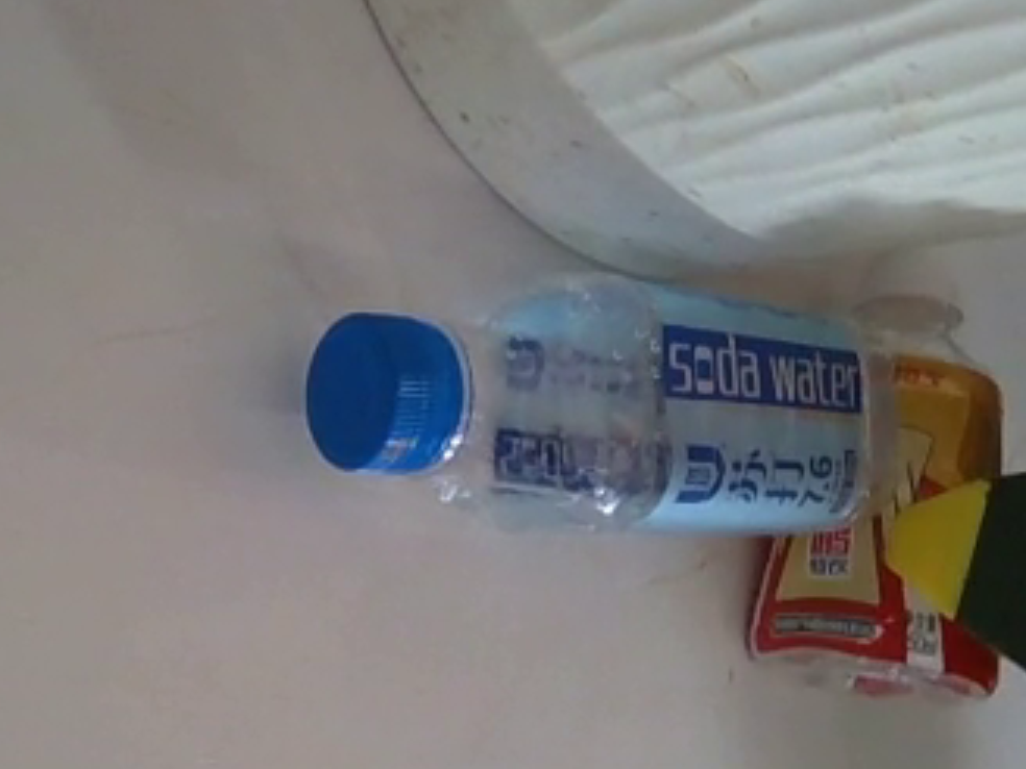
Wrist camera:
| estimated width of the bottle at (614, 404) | 5.3 cm. |
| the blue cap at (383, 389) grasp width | 3.2 cm. |
